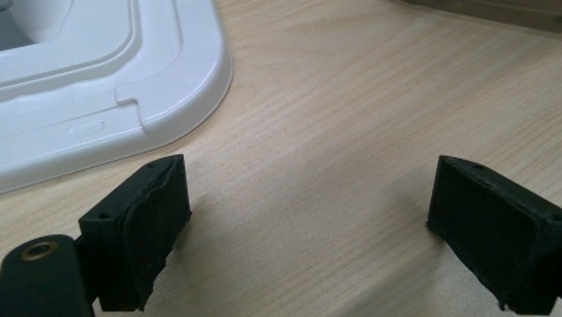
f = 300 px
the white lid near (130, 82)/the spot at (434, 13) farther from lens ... The spot at (434, 13)
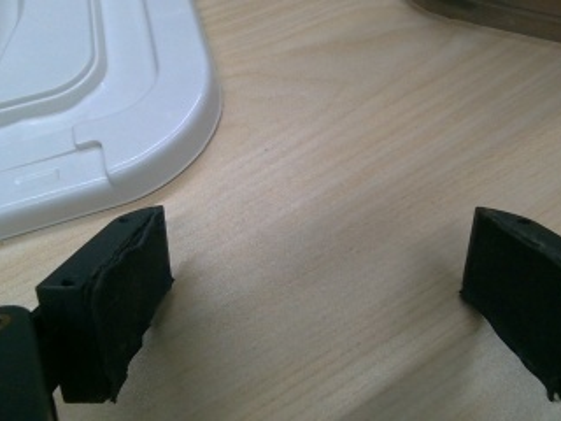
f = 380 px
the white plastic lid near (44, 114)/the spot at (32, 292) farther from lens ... The white plastic lid near (44, 114)
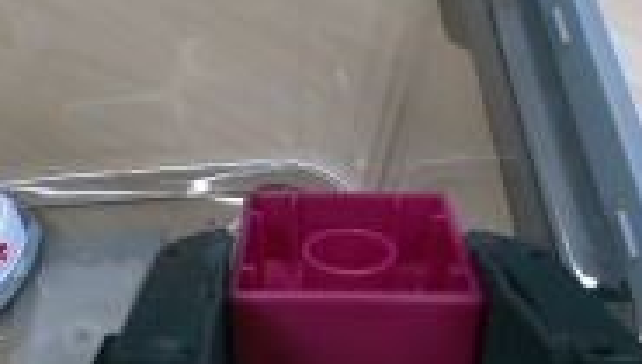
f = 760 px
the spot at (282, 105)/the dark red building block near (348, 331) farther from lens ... The spot at (282, 105)
